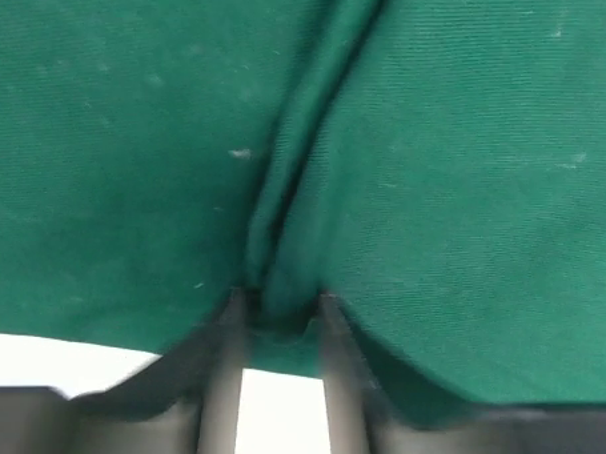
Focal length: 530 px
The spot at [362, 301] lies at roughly 146 mm from the camera.
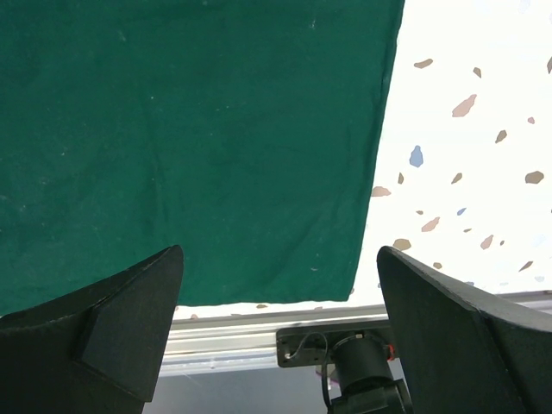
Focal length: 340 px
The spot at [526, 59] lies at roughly 256 mm from the camera.
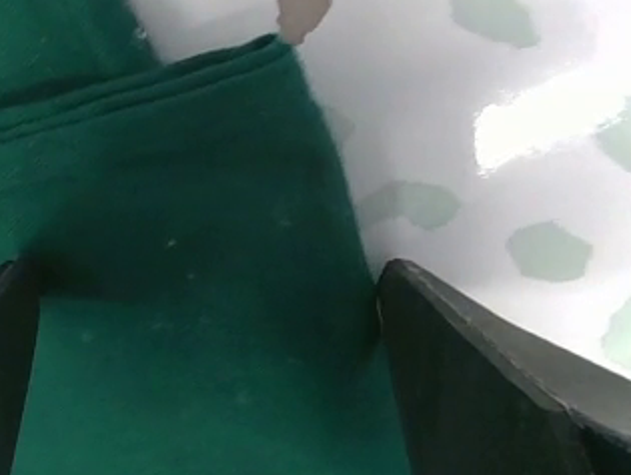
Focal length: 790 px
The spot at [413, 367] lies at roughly 130 mm from the camera.
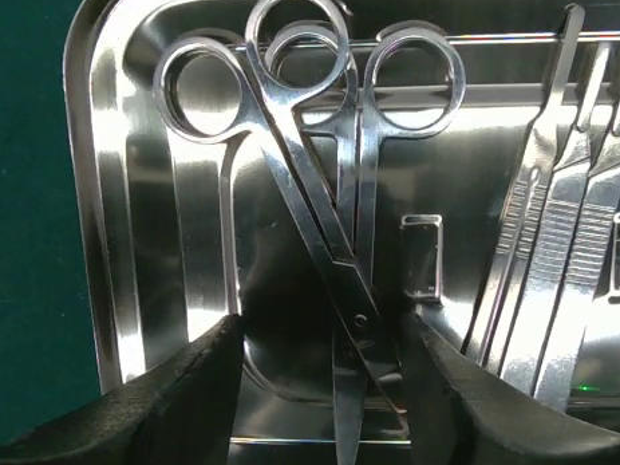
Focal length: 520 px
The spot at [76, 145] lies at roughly 154 mm from the camera.
